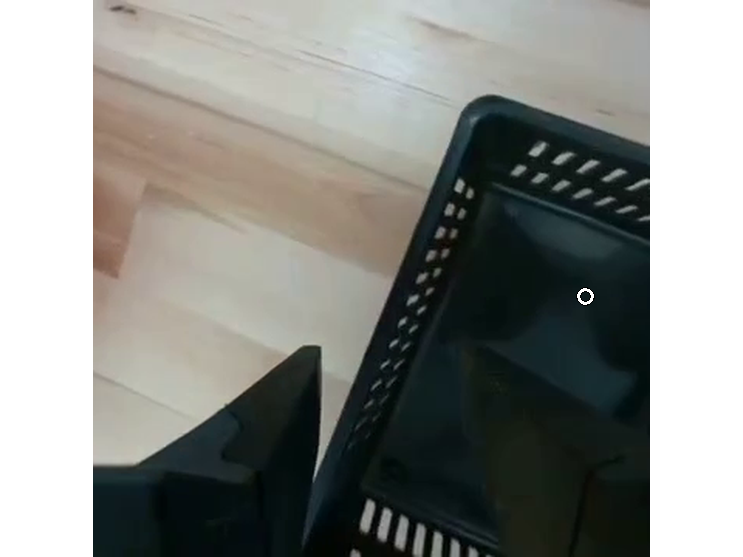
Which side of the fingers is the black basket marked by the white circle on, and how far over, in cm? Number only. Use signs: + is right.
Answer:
7.2
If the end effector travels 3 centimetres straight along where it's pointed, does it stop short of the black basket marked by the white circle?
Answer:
Yes
